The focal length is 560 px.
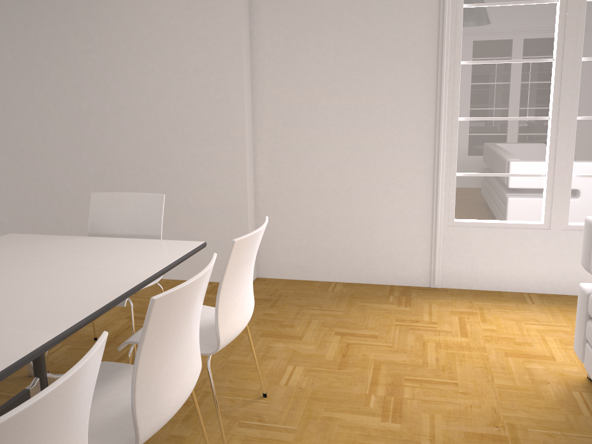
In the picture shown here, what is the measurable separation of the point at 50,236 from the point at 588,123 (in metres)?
3.63

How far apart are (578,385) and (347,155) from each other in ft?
7.42

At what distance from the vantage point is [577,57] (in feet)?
12.8

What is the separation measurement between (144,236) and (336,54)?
2.03 m

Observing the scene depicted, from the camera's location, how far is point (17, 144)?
4800 mm

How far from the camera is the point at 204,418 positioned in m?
2.63

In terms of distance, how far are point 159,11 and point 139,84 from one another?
0.58m

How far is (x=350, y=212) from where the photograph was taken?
447 centimetres

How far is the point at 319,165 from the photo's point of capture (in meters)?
4.44

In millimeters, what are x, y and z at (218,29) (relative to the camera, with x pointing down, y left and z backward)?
(-1443, 578, -4219)

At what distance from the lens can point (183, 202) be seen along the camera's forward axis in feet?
15.0

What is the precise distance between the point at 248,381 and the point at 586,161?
9.41 ft

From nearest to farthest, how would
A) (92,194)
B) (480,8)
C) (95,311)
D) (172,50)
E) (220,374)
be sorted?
1. (95,311)
2. (220,374)
3. (92,194)
4. (480,8)
5. (172,50)

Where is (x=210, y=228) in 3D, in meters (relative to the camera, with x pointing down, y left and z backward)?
(0.05, 0.69, -4.56)

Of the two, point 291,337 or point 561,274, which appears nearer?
point 291,337

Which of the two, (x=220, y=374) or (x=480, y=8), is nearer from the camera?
(x=220, y=374)

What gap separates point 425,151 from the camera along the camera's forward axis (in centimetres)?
424

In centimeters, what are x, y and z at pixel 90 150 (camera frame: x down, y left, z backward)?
(-60, 170, -466)

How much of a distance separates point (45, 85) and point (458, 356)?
3.80 meters

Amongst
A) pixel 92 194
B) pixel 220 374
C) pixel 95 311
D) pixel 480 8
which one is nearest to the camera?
pixel 95 311

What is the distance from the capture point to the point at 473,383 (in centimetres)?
292

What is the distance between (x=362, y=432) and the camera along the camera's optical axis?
2510mm

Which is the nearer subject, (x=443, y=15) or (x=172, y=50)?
(x=443, y=15)
